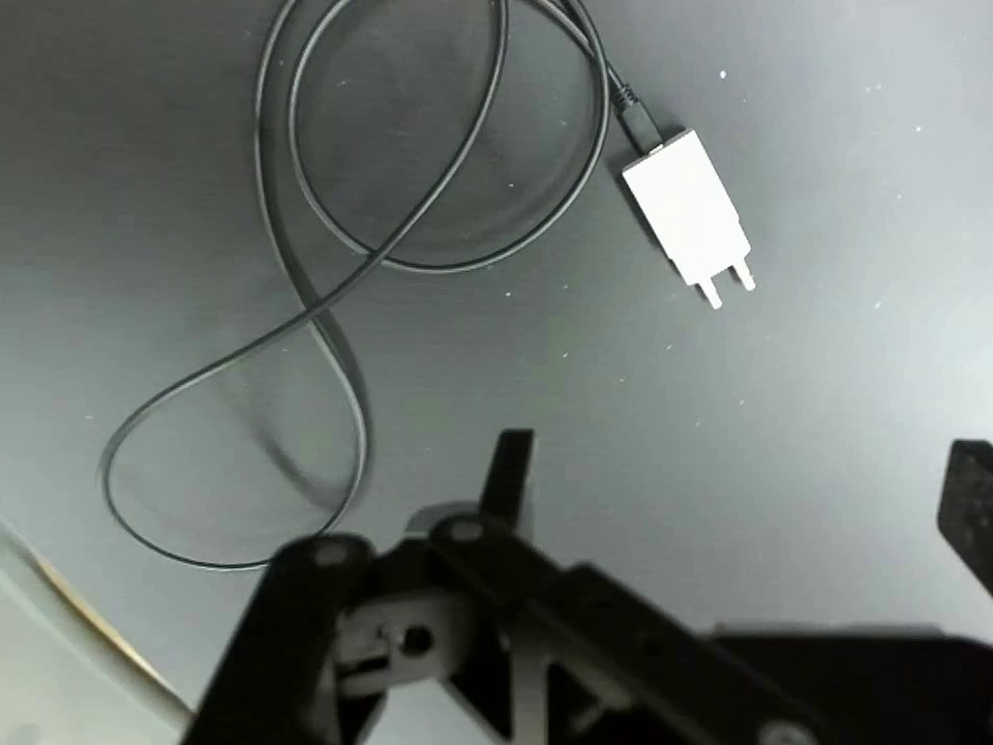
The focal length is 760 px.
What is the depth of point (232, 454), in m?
0.439
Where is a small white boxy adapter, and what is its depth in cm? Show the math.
Position in the image: (673, 182)
Opposite edges: (656, 148), (721, 271)
Size in the image = √((721 - 656)² + (271 - 148)²) = 139 px
Physical size ≈ 6.8 cm
Distance = focal length × physical size / size in the image = 760 × 6.8 / 139 = 37.2 cm
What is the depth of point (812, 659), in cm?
9.2
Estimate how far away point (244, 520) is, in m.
0.456
